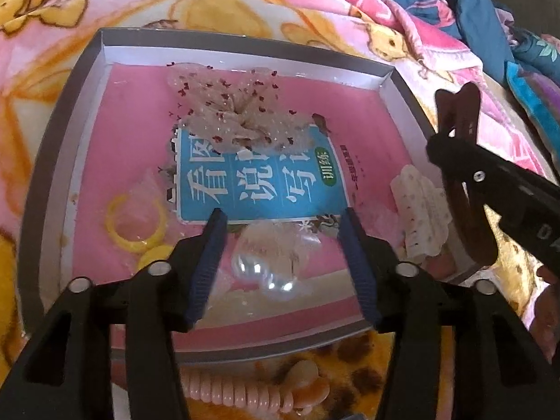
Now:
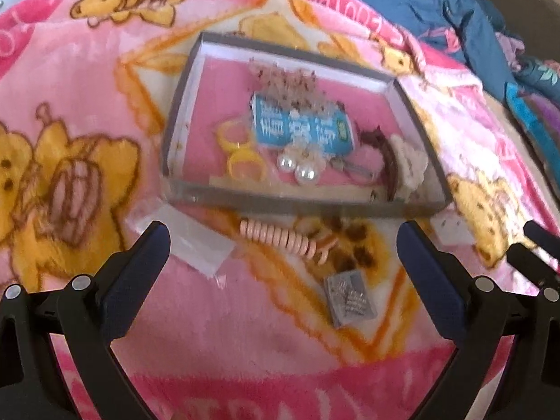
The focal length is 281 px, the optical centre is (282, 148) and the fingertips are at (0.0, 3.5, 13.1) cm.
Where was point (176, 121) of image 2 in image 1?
[50, 194]
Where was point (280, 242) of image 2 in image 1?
[235, 403]
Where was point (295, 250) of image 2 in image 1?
[262, 407]
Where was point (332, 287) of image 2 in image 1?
out of view
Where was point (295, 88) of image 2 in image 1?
[244, 107]
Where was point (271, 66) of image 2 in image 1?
[205, 71]
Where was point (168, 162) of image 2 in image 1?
[42, 277]
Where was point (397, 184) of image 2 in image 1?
[415, 251]
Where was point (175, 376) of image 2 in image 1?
out of view
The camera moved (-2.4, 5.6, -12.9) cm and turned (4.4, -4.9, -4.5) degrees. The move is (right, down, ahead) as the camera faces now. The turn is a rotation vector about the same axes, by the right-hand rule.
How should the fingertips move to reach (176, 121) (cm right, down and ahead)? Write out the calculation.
Match in image 1: (50, 194)
Lens distortion: too large to triangulate
Estimated depth ≈ 25.3 cm
Right of the camera ≈ -10.0 cm
Down from the camera ≈ -2.6 cm
From the fingertips = (right, down, depth) − fingertips = (-10.0, -2.6, 25.3) − (0.0, 3.5, 13.1) = (-10.0, -6.1, 12.2) cm
Between the fingers? no
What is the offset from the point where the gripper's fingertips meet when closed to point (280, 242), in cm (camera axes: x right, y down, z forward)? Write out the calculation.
Match in image 1: (235, 403)
Lens distortion: too large to triangulate
Estimated depth ≈ 21.6 cm
Right of the camera ≈ -0.1 cm
Down from the camera ≈ 7.5 cm
From the fingertips = (right, down, depth) − fingertips = (-0.1, 7.5, 21.6) − (0.0, 3.5, 13.1) = (-0.1, 4.0, 8.5) cm
Between the fingers? no
